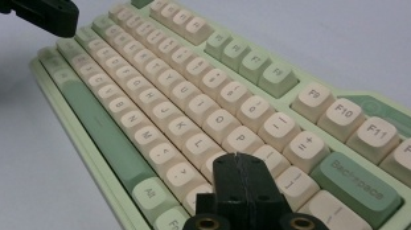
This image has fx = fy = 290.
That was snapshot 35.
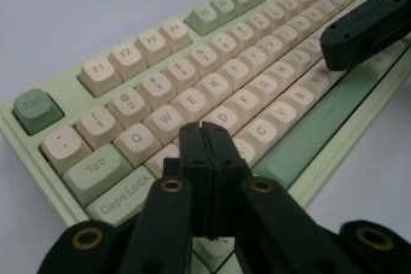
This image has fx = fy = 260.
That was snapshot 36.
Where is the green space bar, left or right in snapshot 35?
left
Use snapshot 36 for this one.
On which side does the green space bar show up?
right
